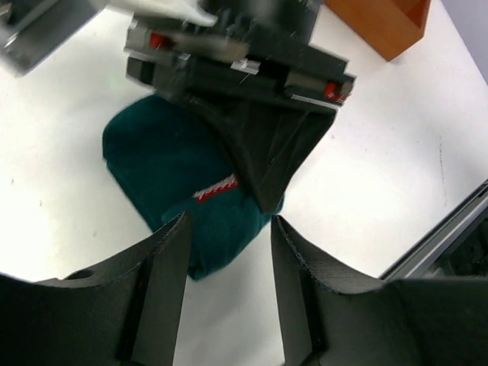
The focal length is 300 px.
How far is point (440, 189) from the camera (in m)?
0.357
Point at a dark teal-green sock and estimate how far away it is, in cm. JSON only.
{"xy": [171, 163], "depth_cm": 20.5}
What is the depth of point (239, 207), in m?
0.193
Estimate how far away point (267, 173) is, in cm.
17.2
